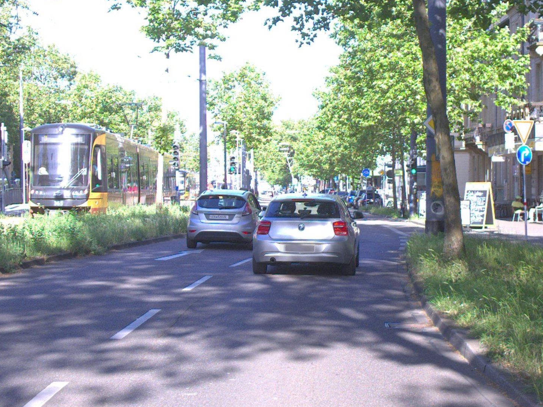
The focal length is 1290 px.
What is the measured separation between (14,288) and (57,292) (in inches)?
38.4

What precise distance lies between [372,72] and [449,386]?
1989 inches

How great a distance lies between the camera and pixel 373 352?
39.9 feet

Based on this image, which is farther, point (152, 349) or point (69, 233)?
point (69, 233)

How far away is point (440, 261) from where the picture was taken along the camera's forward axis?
19833mm

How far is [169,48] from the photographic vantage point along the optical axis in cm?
4034

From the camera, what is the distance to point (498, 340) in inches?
452

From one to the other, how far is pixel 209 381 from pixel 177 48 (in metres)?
29.7

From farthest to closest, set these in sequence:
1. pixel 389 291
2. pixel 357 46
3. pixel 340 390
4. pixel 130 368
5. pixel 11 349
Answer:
pixel 357 46 → pixel 389 291 → pixel 11 349 → pixel 130 368 → pixel 340 390

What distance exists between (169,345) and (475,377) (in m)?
3.34

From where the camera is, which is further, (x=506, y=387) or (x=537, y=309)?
(x=537, y=309)

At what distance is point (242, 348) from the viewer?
12353mm

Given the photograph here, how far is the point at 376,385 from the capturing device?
10.1 m

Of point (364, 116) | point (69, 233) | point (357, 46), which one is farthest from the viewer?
point (357, 46)

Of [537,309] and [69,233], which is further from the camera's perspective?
[69,233]

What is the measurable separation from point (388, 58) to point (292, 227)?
3448cm

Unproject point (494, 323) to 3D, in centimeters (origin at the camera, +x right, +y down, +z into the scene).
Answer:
(222, 119, 1289)

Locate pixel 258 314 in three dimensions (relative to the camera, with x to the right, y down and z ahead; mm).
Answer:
(-158, 1342, 15664)

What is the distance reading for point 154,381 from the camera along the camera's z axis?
10.2 metres

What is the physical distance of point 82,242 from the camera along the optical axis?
26.0 meters

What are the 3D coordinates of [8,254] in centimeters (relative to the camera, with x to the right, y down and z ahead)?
(-446, 86, 2187)

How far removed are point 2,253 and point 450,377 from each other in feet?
38.4

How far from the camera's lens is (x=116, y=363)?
36.5 feet
